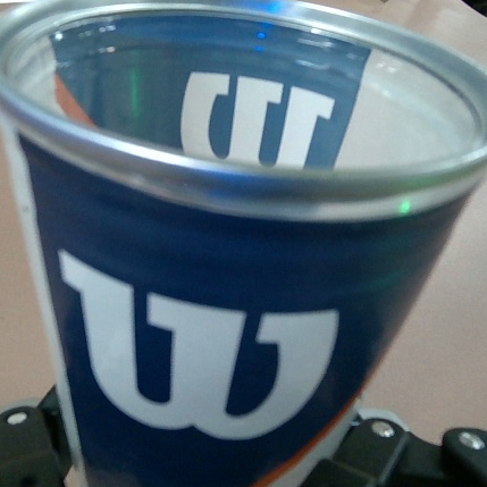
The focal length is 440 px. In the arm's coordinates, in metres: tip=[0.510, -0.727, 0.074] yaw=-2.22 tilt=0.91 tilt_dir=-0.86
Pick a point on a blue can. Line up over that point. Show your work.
Blue can: at (246, 173)
Where the gripper would land: (172, 457)
Offset right in the image ≈ -0.015 m, after correcting for the viewing angle (in raw pixels, the point is right of the landing spot)
Offset up in the image ≈ -0.019 m, after correcting for the viewing angle (in raw pixels, the point is above the landing spot)
Image right, in the arm's axes = (cos(yaw), sin(yaw)) = (cos(-2.22), sin(-2.22)) = (-0.605, -0.797)
Image up, in the arm's axes = (-sin(yaw), cos(yaw)) = (0.797, -0.605)
Move = offset right * image right + offset up * image up = -0.015 * (-0.605, -0.797) + (-0.019) * (0.797, -0.605) = (-0.006, 0.023) m
Goal = tip + move = (0.510, -0.727) + (-0.006, 0.023) = (0.504, -0.704) m
Length of the move = sqrt((-0.006)^2 + 0.023^2) = 0.024 m
Lined up already (within 0.02 m)? 0.024 >= 0.02, so no
